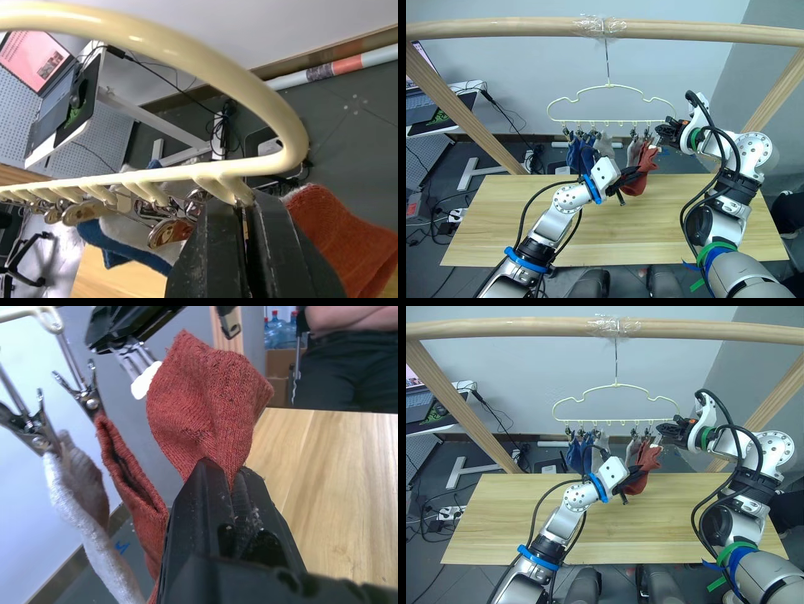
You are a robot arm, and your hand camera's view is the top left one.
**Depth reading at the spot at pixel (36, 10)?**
6.9 cm from the camera.

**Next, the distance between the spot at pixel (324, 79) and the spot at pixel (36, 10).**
About 123.3 cm.

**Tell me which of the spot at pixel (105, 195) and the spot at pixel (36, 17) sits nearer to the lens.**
I'd say the spot at pixel (36, 17).

